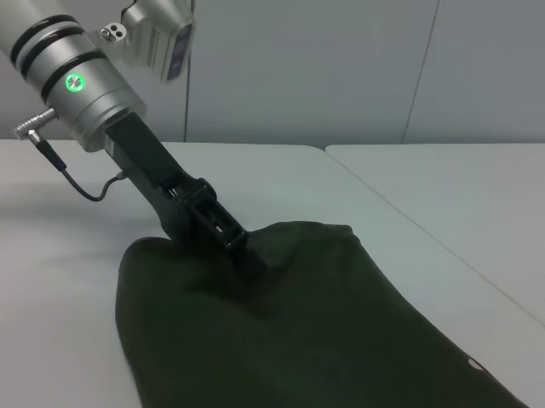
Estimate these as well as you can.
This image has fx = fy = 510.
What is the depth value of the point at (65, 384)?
About 32.8 cm from the camera.

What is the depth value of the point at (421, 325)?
About 41.1 cm from the camera.

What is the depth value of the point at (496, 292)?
About 49.1 cm from the camera.

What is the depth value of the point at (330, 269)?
About 46.5 cm from the camera.

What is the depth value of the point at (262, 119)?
About 83.8 cm from the camera.

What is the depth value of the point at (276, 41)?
About 78.7 cm from the camera.

